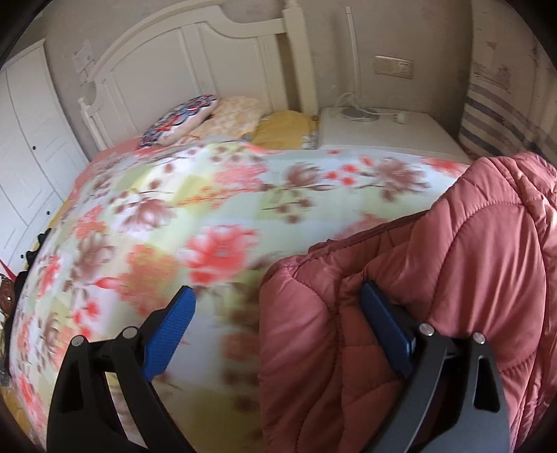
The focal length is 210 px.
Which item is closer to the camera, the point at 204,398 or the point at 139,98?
the point at 204,398

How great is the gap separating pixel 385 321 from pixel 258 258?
0.124 meters

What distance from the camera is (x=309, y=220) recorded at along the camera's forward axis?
0.667 ft

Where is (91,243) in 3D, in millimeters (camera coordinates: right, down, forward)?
(-214, 17, 179)

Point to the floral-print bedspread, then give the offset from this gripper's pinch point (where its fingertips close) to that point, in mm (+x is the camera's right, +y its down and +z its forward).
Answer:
(174, 209), offset (-116, -57, 94)

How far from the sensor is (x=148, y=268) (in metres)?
0.180

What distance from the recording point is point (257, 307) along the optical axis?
15.5cm

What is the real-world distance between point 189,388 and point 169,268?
0.370 ft

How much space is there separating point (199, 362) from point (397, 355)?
0.433 ft

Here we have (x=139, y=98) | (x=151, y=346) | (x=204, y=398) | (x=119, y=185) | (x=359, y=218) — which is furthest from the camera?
(x=139, y=98)

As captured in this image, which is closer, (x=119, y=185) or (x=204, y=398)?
(x=204, y=398)

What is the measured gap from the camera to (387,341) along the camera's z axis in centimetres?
7.2

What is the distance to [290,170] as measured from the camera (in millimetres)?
261

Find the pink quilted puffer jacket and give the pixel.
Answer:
(435, 279)

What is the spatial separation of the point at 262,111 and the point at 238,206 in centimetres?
71.5

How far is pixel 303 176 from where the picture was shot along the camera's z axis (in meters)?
0.249

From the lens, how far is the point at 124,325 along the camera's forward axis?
0.471 feet

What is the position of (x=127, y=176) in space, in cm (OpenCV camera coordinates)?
(-21.4, -7.6, 24.8)

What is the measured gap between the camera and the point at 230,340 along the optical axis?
0.457 ft
